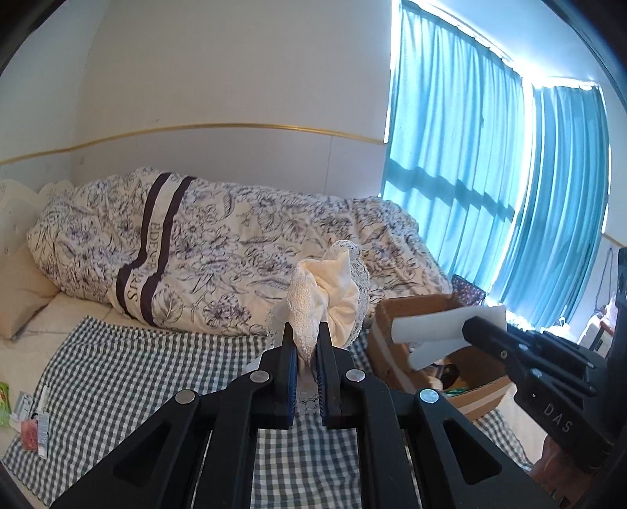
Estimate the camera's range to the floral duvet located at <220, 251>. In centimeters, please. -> It's 74.6 cm away.
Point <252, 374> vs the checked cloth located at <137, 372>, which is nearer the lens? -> Going with point <252, 374>.
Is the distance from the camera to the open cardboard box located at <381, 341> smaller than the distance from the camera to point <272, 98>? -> Yes
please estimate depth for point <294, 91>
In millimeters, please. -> Around 1031 mm.
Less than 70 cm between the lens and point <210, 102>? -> No
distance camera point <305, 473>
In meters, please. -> That's 0.278 m.
